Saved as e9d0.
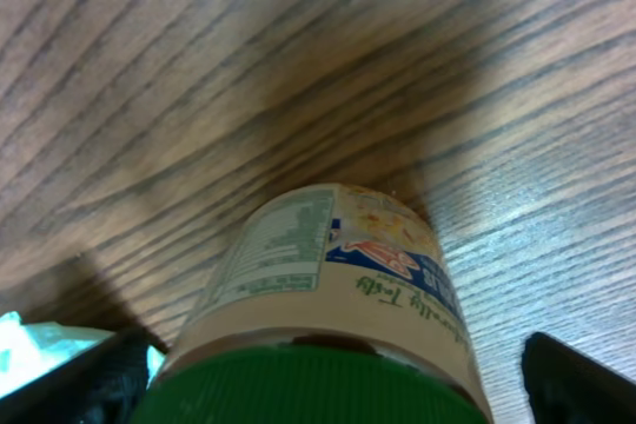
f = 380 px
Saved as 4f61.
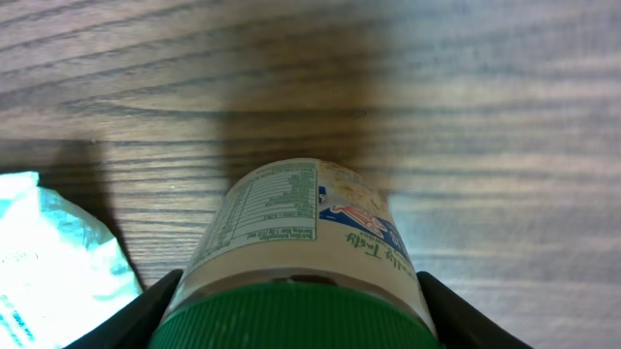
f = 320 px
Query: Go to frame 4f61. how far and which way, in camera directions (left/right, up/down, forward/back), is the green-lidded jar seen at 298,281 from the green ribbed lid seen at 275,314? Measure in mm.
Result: Right 4mm / up 4mm / forward 5mm.
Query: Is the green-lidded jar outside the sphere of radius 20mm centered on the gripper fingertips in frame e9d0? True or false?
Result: True.
